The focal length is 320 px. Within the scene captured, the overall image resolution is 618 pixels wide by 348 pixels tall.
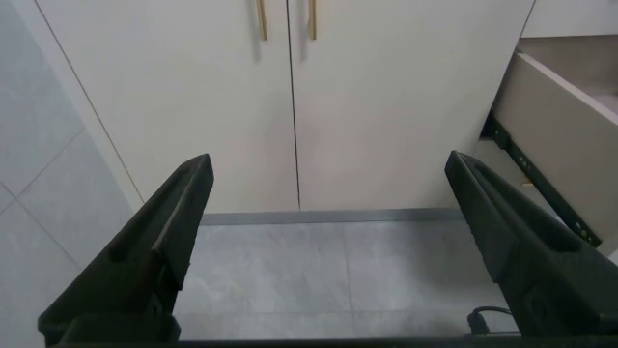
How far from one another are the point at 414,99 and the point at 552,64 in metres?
0.265

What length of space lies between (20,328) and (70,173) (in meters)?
0.270

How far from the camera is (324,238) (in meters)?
0.926

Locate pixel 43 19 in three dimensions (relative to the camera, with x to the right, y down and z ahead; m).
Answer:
(-0.426, -0.255, 0.493)

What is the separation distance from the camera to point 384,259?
87.0 cm

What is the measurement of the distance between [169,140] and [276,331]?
1.679 ft

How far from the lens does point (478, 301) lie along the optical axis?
0.774 m

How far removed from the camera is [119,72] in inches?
22.16

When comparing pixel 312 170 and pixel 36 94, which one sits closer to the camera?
pixel 36 94

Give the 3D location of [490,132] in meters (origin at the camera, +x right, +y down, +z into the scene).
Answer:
(0.409, -0.098, 0.682)

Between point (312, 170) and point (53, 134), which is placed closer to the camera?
point (53, 134)

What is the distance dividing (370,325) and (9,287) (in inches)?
27.41

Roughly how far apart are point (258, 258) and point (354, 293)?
0.285m

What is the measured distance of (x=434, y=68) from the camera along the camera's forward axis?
22.76 inches

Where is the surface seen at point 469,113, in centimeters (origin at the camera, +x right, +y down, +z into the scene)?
(34.6, -13.5, 65.1)

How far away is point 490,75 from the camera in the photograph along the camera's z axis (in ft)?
1.943

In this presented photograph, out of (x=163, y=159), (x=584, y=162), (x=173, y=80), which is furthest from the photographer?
(x=163, y=159)

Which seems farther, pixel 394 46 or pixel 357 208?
pixel 357 208

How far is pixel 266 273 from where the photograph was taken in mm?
853

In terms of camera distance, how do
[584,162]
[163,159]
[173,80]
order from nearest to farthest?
[584,162]
[173,80]
[163,159]

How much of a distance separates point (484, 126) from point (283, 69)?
462 mm

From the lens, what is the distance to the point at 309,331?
0.743 metres

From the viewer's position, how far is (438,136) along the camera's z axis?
2.273ft
